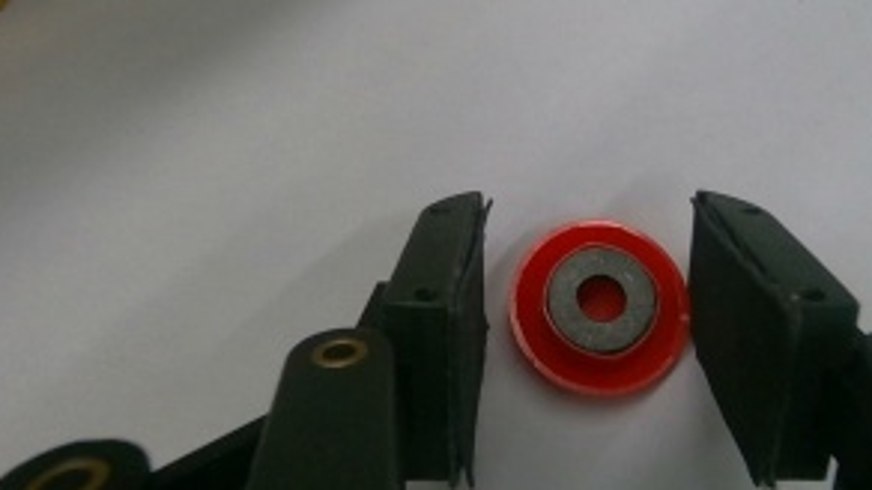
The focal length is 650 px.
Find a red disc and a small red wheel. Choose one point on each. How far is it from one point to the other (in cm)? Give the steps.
Red disc: pixel (595, 374), depth ≈ 10.3 cm
Small red wheel: pixel (601, 315), depth ≈ 10.8 cm
Offset across the image ≈ 0.9 cm
Depth offset = 10.8 − 10.3 = 0.5 cm
Distance = √(offset across the image² + depth offset²) = √(0.9² + 0.5²) = 1.0 cm
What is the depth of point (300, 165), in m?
0.123
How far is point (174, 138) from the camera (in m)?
0.125
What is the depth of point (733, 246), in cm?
8.2
